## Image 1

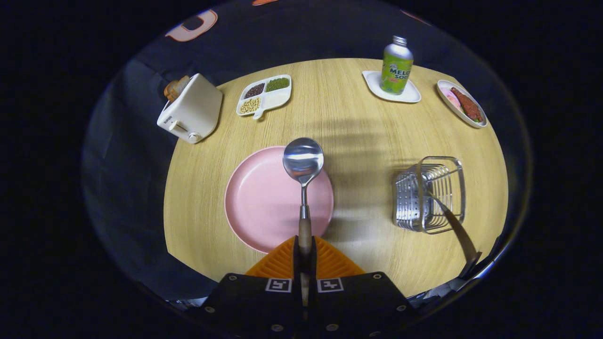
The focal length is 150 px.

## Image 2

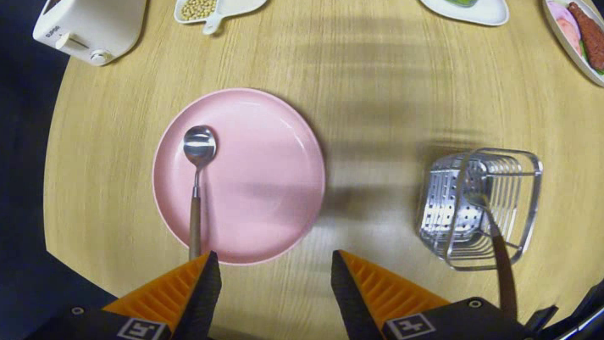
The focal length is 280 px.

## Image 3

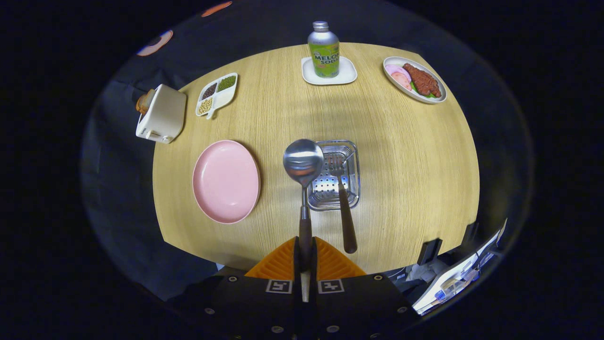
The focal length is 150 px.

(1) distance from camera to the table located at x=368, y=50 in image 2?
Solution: 28.2 centimetres
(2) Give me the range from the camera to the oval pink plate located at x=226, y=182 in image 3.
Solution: 33.4 centimetres
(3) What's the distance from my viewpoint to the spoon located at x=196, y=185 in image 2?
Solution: 29.6 centimetres
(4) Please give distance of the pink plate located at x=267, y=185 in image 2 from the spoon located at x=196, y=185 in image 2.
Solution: 8.1 centimetres
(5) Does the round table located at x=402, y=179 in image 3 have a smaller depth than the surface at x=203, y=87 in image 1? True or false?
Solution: true
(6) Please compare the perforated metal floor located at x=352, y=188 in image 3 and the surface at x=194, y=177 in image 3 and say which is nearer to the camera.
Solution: the perforated metal floor located at x=352, y=188 in image 3
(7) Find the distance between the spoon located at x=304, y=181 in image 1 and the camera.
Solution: 15.4 centimetres
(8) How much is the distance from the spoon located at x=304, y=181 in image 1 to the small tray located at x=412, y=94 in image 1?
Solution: 36.9 centimetres
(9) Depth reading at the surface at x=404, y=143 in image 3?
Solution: 26.7 centimetres
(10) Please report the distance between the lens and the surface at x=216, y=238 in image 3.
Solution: 33.9 centimetres
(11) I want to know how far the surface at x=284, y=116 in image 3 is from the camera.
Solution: 32.8 centimetres
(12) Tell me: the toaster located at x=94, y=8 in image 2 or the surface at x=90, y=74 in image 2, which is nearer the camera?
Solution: the toaster located at x=94, y=8 in image 2
